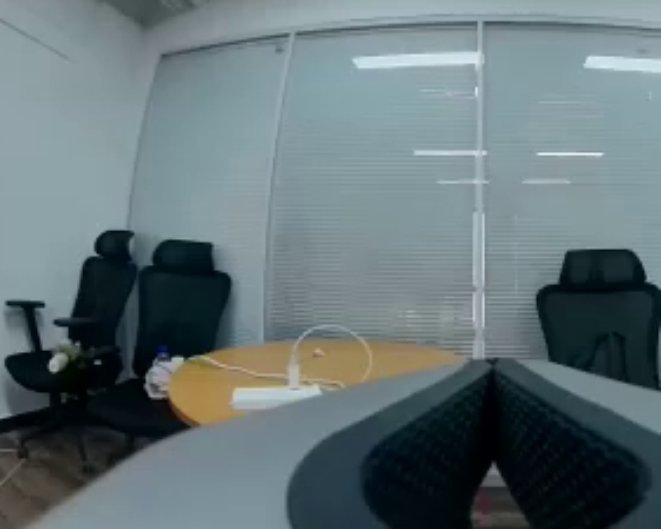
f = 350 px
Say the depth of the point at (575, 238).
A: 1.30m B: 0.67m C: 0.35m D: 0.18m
A: 1.30m
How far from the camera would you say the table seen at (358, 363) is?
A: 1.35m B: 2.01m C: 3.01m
A: 1.35m
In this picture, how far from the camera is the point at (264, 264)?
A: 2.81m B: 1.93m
B: 1.93m
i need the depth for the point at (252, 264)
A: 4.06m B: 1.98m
B: 1.98m
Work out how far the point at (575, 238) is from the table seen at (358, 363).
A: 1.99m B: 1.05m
B: 1.05m
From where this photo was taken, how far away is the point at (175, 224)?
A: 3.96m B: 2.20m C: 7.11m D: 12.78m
B: 2.20m
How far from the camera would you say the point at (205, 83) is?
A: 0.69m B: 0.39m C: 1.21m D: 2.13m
D: 2.13m
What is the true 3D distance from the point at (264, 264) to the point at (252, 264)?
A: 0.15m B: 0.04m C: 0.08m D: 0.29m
C: 0.08m
